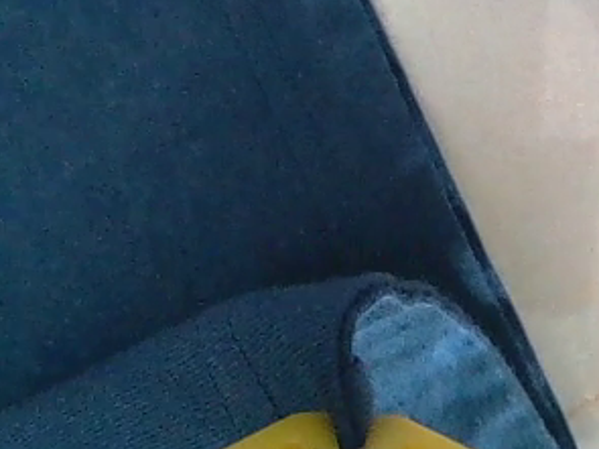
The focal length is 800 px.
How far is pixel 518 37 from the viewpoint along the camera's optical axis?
14.4cm

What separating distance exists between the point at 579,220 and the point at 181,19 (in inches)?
3.39

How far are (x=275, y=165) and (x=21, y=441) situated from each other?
0.07 meters

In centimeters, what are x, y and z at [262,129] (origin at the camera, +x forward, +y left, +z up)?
(15.7, 0.7, 1.9)

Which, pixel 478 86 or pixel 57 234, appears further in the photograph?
pixel 57 234

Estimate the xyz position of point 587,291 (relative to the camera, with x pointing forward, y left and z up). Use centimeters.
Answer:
(15.3, -5.6, -1.3)

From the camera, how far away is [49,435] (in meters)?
0.15

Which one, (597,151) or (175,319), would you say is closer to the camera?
(597,151)

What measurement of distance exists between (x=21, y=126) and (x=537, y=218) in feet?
0.35

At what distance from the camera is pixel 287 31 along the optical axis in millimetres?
151

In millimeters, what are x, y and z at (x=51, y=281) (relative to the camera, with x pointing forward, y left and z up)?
(174, 53, -12)

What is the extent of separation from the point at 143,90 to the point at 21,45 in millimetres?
27

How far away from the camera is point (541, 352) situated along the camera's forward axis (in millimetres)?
157

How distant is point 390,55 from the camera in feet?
0.49

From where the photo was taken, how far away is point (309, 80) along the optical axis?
15.3cm

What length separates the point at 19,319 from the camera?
17.8cm

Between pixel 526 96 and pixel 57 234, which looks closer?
pixel 526 96

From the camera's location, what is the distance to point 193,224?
16.5 centimetres

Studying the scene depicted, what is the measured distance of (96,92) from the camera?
0.16m

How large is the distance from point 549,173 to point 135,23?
8.5cm
